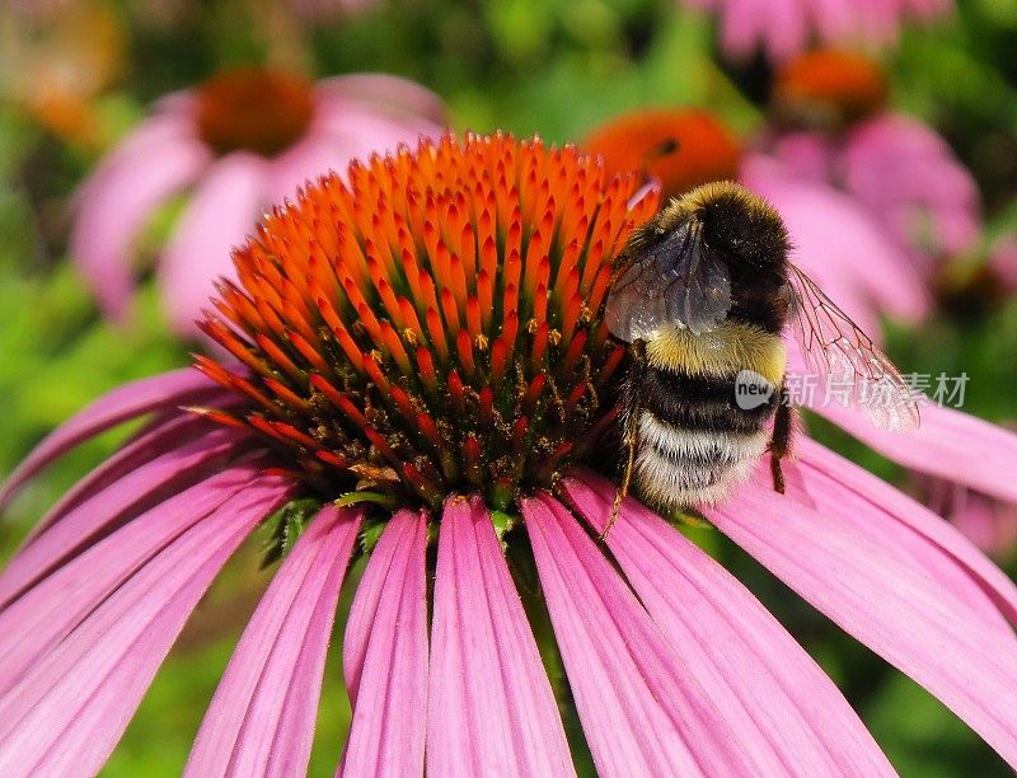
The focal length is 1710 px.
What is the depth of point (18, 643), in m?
0.11
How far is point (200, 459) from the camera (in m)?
0.12
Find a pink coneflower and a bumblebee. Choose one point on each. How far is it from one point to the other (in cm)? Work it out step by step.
Pink coneflower: at (230, 169), depth ≈ 22.9 cm
Bumblebee: at (726, 350), depth ≈ 11.2 cm
Difference across the image ≈ 5.8 cm
Depth difference = 22.9 − 11.2 = 11.7 cm
Distance = √(difference across the image² + depth difference²) = √(5.8² + 11.7²) = 13.1 cm
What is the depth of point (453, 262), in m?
0.12
